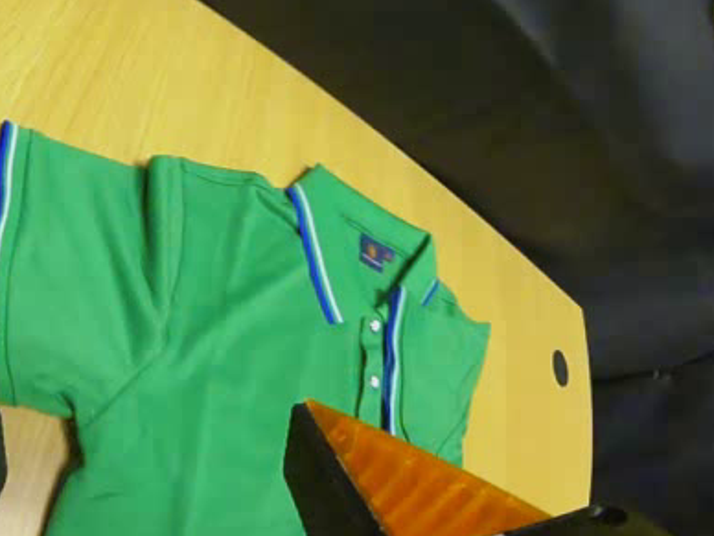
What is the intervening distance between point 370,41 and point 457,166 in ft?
0.64

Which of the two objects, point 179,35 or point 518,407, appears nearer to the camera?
point 179,35

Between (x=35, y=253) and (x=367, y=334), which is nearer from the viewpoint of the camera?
(x=35, y=253)

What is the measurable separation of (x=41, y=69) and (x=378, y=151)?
318mm

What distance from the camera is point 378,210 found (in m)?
0.47

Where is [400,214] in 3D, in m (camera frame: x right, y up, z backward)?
(0.038, 0.051, -0.511)

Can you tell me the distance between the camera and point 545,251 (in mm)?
733

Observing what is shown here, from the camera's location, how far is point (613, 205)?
2.089 feet

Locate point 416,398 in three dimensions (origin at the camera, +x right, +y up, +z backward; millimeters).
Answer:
(47, -106, -417)

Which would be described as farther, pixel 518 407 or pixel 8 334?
pixel 518 407

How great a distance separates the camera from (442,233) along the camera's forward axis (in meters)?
0.56

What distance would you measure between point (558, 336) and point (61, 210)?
0.62 m

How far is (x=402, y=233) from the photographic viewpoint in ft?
1.59

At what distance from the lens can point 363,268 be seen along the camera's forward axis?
0.43 m

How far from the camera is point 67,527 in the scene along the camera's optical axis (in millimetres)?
204

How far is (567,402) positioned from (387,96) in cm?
45.9

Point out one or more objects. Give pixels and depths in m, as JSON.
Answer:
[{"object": "green shirt", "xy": [184, 468], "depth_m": 0.259}]

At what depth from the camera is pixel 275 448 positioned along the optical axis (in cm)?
30.6
